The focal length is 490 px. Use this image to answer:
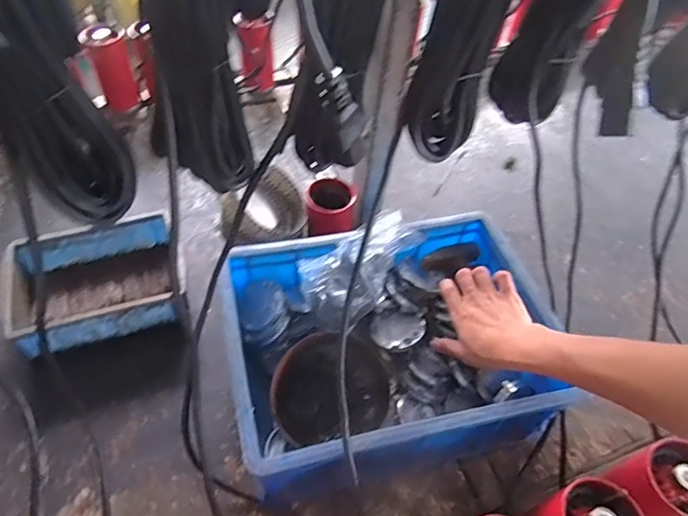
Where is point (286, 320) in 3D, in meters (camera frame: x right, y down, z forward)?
(-0.081, 0.087, 0.682)

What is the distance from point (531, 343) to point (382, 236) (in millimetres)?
240

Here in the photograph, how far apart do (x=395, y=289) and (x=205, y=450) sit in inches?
13.05

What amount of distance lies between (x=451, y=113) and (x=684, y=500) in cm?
44.6

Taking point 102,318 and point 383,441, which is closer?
point 383,441

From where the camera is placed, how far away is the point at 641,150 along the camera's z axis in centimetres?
108.6

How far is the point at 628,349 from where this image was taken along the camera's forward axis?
441 mm

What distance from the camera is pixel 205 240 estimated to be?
86.3 cm

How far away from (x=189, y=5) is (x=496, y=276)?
47.8 centimetres

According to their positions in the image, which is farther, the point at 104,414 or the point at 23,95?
the point at 104,414

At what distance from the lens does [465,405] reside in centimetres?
67.4

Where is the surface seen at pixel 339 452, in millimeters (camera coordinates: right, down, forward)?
(-5, 197, 495)

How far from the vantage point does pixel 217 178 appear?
0.422 meters

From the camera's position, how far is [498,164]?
41.44 inches

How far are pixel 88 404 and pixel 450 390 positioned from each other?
0.523 metres

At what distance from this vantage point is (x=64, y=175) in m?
0.359

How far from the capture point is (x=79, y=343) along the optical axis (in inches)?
27.08

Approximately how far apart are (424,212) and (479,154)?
0.213 metres

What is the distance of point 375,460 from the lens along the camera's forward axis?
0.573m

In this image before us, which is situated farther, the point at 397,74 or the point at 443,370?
the point at 443,370

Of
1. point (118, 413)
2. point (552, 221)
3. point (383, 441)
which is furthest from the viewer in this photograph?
point (552, 221)

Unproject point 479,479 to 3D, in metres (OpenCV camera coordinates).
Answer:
(0.173, 0.284, 0.634)

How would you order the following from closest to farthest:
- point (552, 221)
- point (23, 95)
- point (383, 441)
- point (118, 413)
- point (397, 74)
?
1. point (23, 95)
2. point (383, 441)
3. point (397, 74)
4. point (118, 413)
5. point (552, 221)
